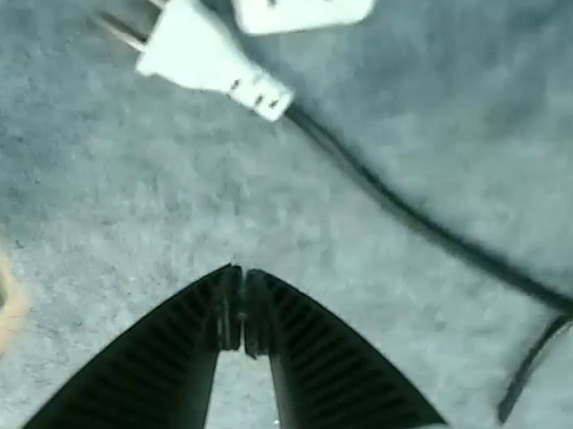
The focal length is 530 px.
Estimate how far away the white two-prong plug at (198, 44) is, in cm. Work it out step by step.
Real span ~ 2.0 cm
Endpoints: (164, 76), (222, 23)
Apparent span = sqrt((222 - 164)**2 + (76 - 23)**2) = 79 px
Depth = focal length * real span / apparent span = 530 * 2.0 / 79 = 13.4 cm
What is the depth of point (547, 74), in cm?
12.5
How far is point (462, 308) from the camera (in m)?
0.160
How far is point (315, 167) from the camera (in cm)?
15.0
